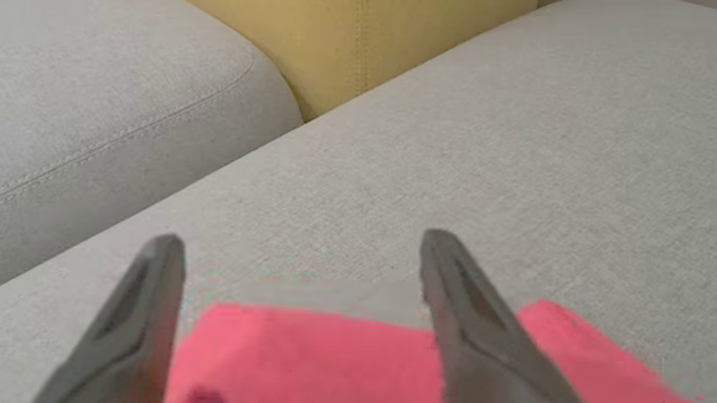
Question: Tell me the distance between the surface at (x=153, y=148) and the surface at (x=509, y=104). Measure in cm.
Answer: Around 27.8 cm, point to point.

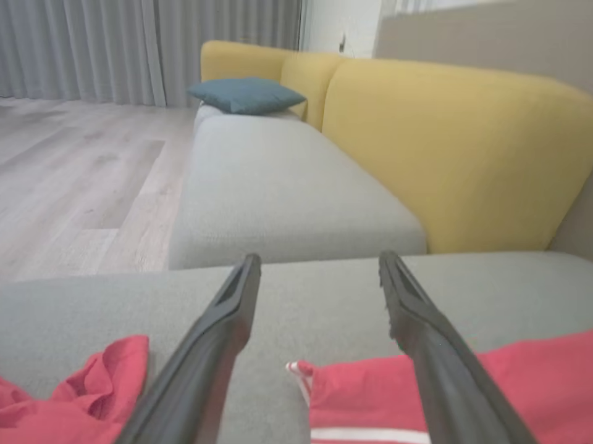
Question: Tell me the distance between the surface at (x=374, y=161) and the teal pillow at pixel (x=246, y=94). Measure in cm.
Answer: Around 87.1 cm, point to point.

